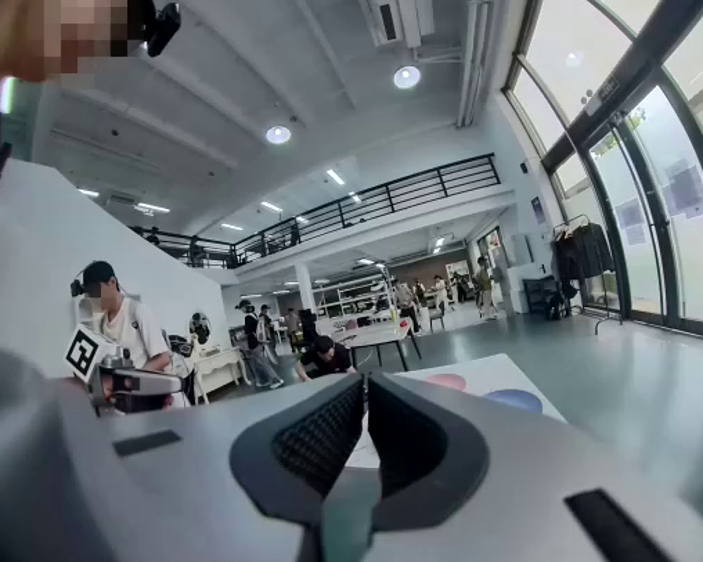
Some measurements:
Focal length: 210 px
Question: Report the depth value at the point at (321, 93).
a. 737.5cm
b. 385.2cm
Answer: b

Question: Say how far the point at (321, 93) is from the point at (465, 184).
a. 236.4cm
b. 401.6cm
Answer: b

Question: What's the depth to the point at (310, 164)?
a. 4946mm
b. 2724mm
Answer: a

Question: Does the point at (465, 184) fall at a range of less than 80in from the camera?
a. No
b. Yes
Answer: a

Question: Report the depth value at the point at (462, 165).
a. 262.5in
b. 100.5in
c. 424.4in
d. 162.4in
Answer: d

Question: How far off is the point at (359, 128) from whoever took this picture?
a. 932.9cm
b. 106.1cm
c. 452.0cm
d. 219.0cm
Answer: c

